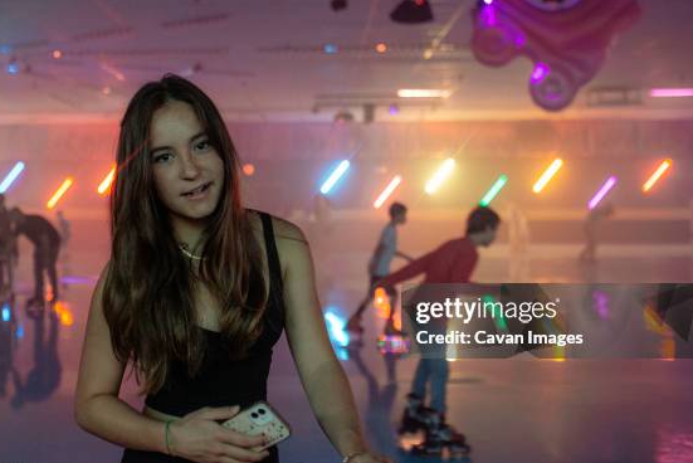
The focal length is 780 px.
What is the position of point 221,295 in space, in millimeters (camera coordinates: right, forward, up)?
(-177, 1110, -90)

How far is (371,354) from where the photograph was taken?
618cm

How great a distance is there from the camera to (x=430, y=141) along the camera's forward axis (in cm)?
1828

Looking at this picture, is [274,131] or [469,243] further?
[274,131]

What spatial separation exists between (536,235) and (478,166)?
7.59 feet

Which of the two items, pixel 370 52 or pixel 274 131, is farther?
pixel 274 131

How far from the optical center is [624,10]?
8.28 meters

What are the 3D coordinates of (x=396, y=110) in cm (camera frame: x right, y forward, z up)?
(100, 1563, 241)

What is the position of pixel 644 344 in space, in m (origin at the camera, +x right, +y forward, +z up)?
(2.51, 6.66, -0.95)

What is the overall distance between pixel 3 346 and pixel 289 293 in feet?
19.5

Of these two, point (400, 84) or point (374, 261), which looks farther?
point (400, 84)

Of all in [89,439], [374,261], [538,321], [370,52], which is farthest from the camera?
[370,52]

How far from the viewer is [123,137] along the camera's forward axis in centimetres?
111

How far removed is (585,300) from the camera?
32.3 ft

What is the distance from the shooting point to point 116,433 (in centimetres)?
106

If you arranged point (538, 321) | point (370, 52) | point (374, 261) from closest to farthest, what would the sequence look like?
point (538, 321)
point (374, 261)
point (370, 52)

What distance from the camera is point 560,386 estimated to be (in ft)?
16.7

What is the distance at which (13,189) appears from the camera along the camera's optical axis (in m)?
18.8

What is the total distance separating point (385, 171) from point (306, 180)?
6.51 ft

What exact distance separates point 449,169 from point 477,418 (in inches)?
600

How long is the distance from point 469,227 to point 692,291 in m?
7.01

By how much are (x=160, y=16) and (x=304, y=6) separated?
165cm

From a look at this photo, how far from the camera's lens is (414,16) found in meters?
6.88
